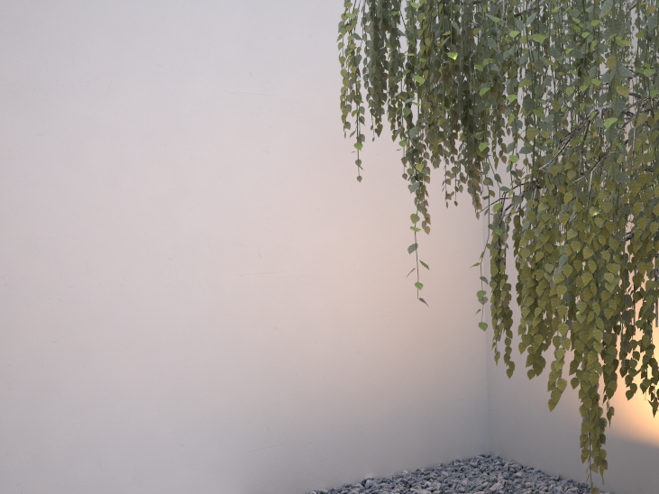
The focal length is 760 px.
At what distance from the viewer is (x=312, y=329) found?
13.4 feet

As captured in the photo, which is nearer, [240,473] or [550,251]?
[550,251]

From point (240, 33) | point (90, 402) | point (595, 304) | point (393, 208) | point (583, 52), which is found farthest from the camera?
point (393, 208)

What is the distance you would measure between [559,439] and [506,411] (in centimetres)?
50

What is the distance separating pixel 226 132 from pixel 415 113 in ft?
3.41

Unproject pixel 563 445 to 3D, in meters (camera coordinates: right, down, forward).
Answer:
(1.21, 1.04, 3.77)

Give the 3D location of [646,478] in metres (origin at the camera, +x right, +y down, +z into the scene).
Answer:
(1.44, 1.06, 3.20)

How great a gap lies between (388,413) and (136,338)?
135 centimetres

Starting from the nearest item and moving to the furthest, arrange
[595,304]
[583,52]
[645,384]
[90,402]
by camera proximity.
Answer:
[595,304] < [645,384] < [583,52] < [90,402]

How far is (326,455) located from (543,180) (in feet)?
8.59

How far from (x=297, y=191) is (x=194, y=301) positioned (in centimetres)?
74

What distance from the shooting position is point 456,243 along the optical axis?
14.5 ft

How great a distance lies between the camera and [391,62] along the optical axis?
233 cm

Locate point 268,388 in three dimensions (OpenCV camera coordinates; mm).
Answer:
(-297, 713, 3973)

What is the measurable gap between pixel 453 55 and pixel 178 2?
2361 millimetres

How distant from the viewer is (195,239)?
12.7 ft

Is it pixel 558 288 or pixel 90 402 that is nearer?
pixel 558 288

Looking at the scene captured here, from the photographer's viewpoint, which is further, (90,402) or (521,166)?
(521,166)

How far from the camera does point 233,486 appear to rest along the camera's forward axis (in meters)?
3.88

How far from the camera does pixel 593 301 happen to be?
123 cm

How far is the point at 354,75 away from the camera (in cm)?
222

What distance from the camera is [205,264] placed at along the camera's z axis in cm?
389

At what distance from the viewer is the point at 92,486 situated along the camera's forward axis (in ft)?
12.0
